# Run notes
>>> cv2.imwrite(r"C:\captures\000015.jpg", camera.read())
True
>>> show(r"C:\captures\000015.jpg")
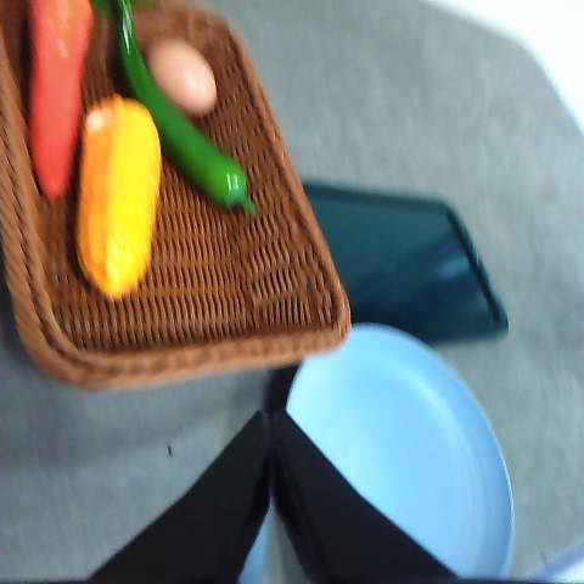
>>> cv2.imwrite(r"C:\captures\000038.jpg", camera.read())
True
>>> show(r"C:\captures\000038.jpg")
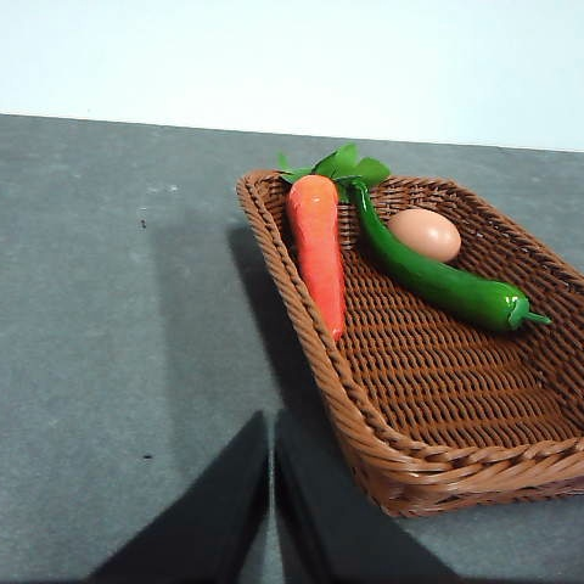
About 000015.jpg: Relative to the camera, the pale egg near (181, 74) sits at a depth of 0.40 metres.
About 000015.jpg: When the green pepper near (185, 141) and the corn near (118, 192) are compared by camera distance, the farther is the green pepper.
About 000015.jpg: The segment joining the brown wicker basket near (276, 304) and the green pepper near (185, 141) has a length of 0.13 metres.
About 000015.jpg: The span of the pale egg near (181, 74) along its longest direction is 0.07 metres.
